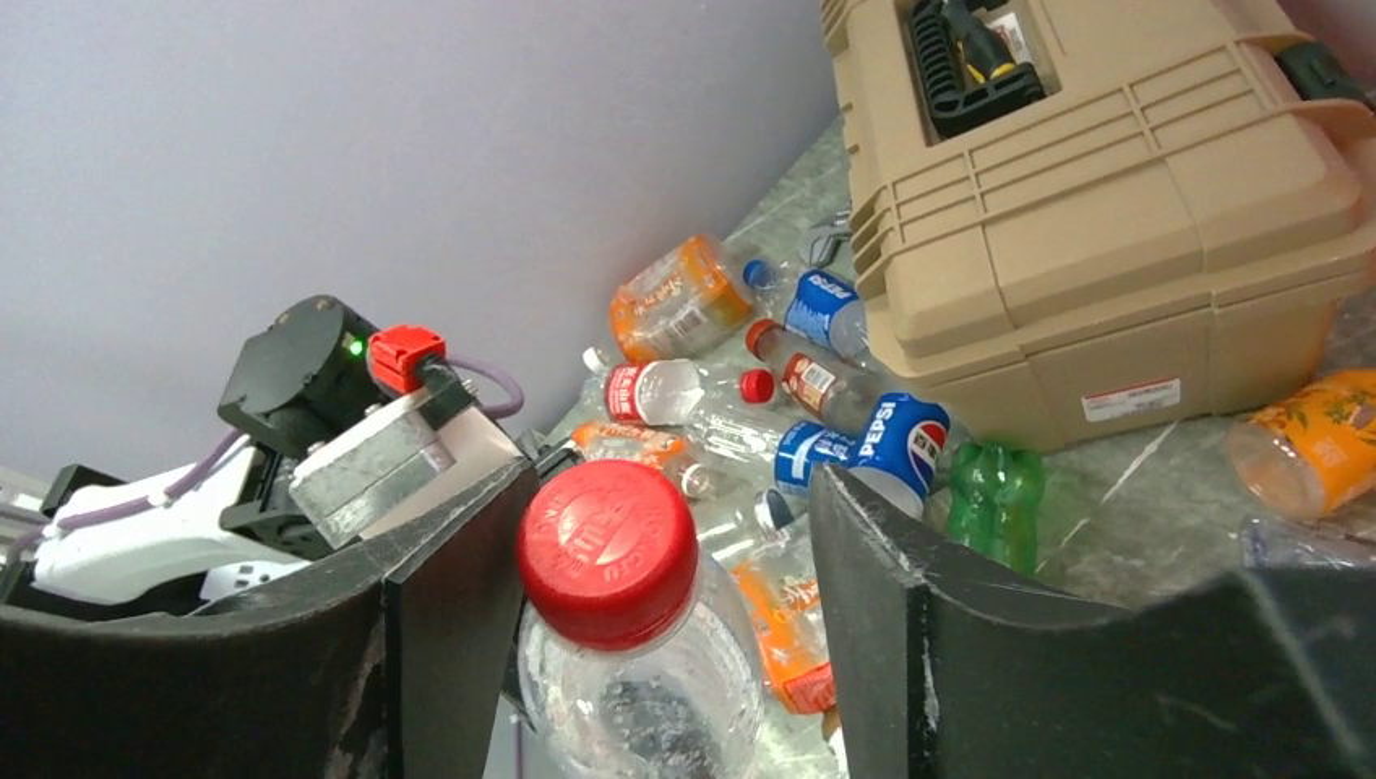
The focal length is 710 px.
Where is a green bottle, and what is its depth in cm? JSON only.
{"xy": [995, 471], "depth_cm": 47.6}
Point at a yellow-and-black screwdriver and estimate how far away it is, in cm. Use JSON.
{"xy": [987, 55], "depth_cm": 43.4}
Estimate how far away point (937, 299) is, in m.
0.379
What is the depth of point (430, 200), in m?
0.676
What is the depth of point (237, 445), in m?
0.382
